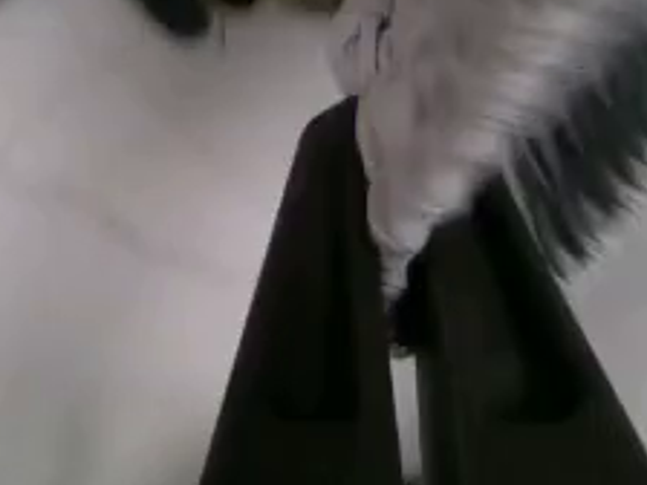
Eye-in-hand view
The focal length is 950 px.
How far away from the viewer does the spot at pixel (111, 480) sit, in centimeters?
65.3 centimeters
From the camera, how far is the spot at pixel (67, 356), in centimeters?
67.3 centimeters
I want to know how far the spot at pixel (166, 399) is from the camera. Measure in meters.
0.676 meters
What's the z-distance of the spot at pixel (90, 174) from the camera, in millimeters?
715 millimeters
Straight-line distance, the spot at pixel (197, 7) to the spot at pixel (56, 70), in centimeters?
12.6 centimeters
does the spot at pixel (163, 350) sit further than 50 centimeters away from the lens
yes
